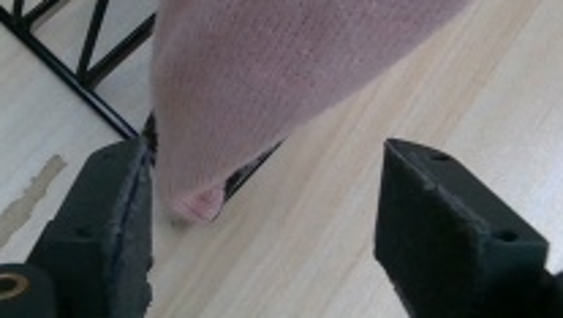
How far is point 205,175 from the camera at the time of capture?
13.9cm

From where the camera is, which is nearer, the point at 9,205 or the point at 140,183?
the point at 140,183

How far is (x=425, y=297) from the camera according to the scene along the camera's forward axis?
0.300ft

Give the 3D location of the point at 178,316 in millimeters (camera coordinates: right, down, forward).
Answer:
(-34, 51, 189)

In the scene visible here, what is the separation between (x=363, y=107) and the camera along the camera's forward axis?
0.219m

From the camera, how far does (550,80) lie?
0.234 meters

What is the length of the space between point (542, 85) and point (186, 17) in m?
0.170

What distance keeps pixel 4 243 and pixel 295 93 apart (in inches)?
5.04

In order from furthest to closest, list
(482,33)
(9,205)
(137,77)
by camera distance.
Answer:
(482,33)
(137,77)
(9,205)

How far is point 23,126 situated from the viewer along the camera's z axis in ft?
0.647

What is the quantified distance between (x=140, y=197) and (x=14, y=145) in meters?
0.126

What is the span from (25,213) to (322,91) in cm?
12.8

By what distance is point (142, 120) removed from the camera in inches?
8.08

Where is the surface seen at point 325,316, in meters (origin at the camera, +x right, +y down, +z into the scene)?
(0.013, 0.052, 0.197)

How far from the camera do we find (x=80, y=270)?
71 mm

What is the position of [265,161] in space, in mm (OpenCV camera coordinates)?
(-6, 1, 207)

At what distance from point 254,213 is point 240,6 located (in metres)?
0.114

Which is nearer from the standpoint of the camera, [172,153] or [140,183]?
[140,183]

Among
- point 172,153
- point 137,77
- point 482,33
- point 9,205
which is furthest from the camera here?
point 482,33

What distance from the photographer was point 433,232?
0.088 m

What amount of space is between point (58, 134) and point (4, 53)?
1.51 inches

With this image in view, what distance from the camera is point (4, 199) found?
7.45 inches

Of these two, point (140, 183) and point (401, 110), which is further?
point (401, 110)
